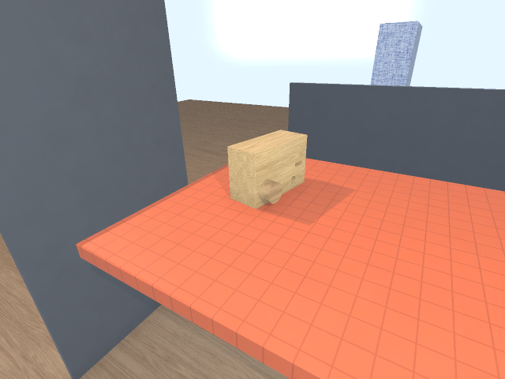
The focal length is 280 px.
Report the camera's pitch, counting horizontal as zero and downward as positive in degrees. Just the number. 26
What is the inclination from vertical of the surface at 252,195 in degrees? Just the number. 0
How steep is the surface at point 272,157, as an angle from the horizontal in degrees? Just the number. 90
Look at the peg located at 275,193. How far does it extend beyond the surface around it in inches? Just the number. 1.0
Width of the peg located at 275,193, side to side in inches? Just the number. 1.6
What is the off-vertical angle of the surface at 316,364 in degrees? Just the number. 90
